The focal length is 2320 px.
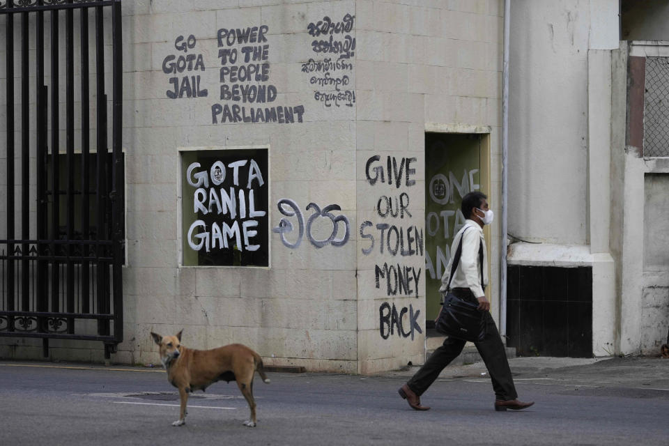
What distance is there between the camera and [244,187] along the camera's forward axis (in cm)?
2883

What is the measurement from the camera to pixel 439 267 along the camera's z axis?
32594 mm

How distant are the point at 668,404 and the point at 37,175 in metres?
12.0

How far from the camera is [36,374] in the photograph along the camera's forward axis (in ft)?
90.8

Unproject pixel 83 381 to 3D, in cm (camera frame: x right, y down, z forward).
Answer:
(-283, 179, 2619)

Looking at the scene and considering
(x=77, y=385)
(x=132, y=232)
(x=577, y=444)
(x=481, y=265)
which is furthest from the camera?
(x=132, y=232)

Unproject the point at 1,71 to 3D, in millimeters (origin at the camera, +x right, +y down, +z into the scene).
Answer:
(-4580, -2086, 31906)

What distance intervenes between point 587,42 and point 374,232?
465 centimetres

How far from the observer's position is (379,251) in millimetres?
27750

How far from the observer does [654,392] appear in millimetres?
23156

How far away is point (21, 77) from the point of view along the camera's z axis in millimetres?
30984

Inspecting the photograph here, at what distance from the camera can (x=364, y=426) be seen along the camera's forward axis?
59.7ft

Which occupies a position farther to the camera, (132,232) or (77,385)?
(132,232)

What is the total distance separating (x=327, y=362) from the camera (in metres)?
27.5

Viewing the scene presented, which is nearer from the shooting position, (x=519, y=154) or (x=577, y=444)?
(x=577, y=444)

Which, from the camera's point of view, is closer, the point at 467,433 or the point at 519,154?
the point at 467,433

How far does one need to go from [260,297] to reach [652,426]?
10609mm

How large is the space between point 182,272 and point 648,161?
6.04m

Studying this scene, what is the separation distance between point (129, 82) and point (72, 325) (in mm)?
3249

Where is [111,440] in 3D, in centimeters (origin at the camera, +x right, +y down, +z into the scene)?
(-163, 159, 1695)

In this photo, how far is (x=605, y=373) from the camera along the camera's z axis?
87.6 ft

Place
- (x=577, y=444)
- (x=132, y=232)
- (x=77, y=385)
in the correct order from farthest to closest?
(x=132, y=232) > (x=77, y=385) > (x=577, y=444)

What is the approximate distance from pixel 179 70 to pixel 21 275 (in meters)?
4.03
